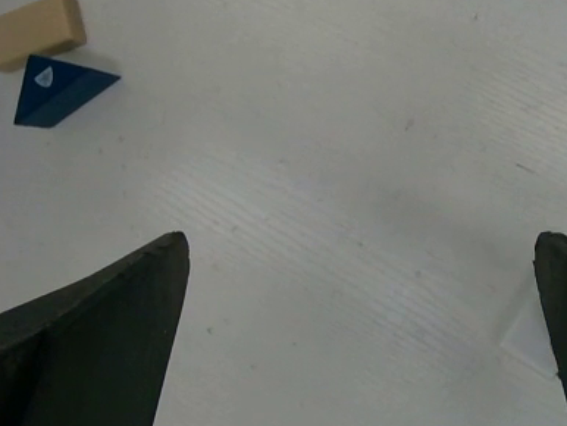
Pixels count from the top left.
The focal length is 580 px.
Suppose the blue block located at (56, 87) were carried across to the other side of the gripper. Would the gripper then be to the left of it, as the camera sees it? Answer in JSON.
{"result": "yes"}

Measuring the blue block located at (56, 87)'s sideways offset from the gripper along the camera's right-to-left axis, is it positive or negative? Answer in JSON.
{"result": "positive"}

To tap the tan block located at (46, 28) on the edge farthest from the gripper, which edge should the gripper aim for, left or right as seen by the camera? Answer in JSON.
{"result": "left"}

